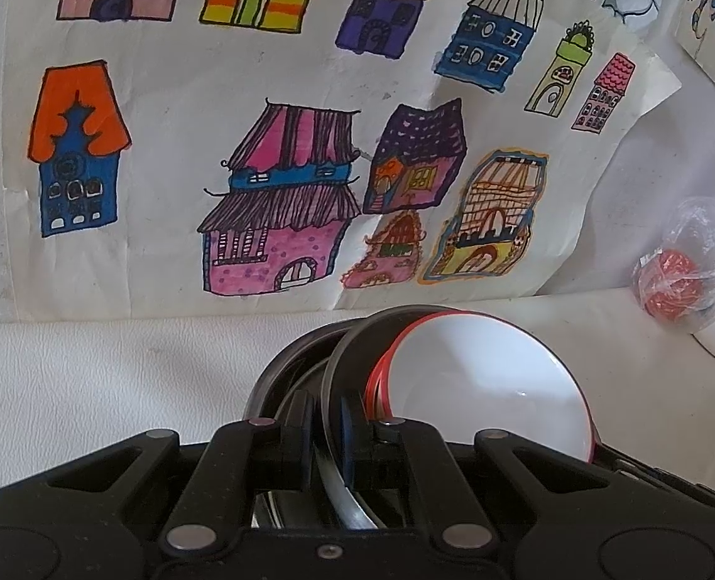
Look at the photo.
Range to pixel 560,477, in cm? 8 cm
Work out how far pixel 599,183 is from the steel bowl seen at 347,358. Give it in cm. 28 cm
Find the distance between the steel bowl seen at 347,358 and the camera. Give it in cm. 16 cm
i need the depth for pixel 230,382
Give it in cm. 22 cm
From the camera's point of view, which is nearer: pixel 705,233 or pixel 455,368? pixel 455,368
